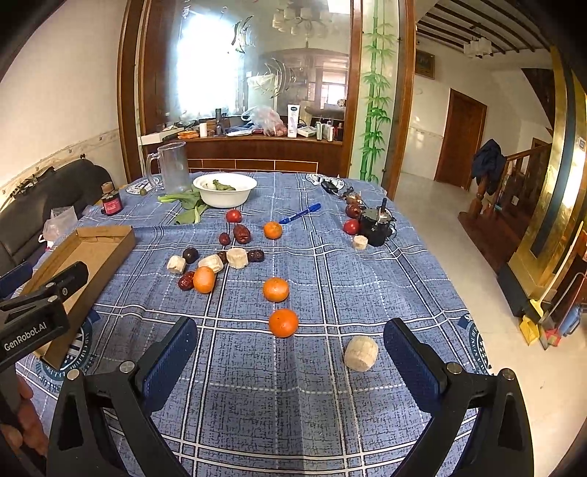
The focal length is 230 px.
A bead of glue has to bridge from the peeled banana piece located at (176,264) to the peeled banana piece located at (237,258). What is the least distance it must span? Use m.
0.065
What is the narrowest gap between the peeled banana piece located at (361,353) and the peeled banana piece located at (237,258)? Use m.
0.194
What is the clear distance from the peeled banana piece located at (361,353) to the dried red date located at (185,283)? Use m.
0.214
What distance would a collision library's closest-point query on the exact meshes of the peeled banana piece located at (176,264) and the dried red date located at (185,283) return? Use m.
0.016
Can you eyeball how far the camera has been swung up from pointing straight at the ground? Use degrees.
57
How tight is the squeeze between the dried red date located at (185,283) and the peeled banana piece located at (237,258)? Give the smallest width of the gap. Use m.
0.056
